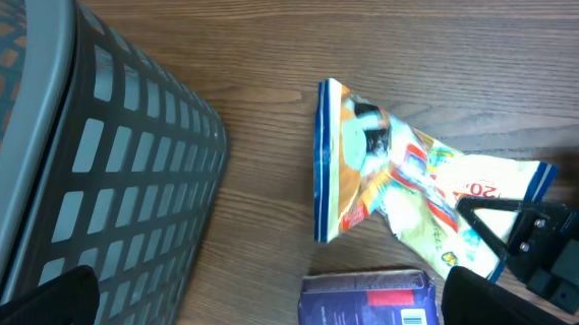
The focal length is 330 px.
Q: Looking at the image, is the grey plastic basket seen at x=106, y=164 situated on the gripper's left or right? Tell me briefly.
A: Should be left.
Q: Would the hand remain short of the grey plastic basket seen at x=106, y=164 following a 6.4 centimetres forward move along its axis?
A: Yep
